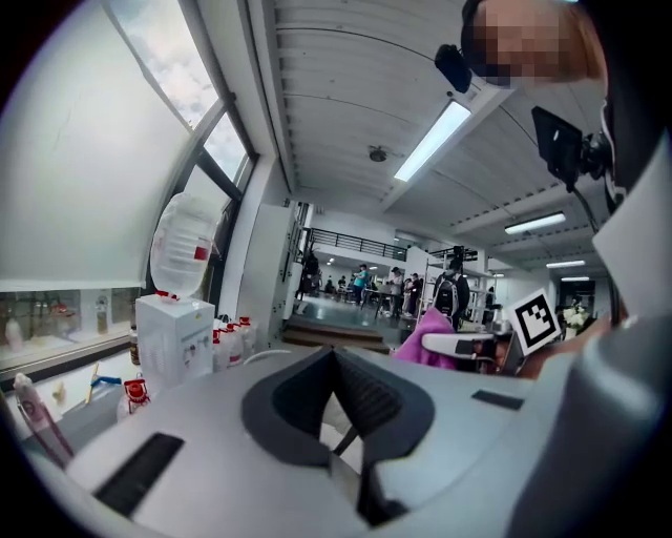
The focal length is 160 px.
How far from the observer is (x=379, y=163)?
204.4cm

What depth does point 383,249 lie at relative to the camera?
4.168 metres

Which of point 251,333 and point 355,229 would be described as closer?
point 251,333

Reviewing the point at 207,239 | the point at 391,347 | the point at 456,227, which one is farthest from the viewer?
the point at 456,227

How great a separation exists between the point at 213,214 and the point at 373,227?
4007mm

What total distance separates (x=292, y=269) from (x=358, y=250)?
2.114 meters

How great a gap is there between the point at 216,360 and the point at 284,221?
1541mm

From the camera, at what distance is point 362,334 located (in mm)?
2807

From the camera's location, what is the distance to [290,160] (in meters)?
2.148

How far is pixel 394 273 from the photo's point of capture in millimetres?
4172

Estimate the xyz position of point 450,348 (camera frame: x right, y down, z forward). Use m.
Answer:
(0.158, 0.106, 0.175)

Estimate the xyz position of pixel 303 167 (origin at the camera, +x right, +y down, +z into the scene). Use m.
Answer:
(-0.526, -1.781, 2.437)

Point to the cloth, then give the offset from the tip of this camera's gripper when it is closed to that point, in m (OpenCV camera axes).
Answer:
(428, 323), offset (0.144, 0.031, 0.117)

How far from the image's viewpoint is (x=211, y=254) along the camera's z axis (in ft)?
4.829

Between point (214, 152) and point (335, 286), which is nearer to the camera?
point (214, 152)

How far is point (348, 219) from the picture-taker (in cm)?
413.1

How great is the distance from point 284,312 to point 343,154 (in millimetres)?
2603

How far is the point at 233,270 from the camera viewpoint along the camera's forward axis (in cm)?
166.9
